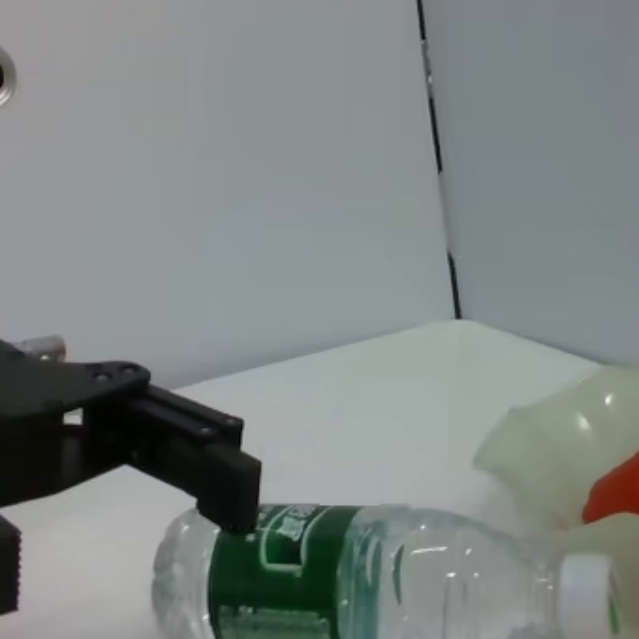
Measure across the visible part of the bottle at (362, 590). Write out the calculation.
True size ≈ 17.7 cm
Endpoints: (153, 590), (615, 590)
Apparent size = 615 - 153 = 462 px
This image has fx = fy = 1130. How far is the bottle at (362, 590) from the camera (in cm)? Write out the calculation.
Depth = focal length × true size / apparent size = 1130 × 17.7 / 462 = 43.3 cm
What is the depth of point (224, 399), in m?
0.804
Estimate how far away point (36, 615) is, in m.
0.522
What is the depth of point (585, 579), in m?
0.405
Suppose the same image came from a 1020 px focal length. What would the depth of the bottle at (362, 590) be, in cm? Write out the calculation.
Depth = focal length × true size / apparent size = 1020 × 17.7 / 462 = 39.1 cm
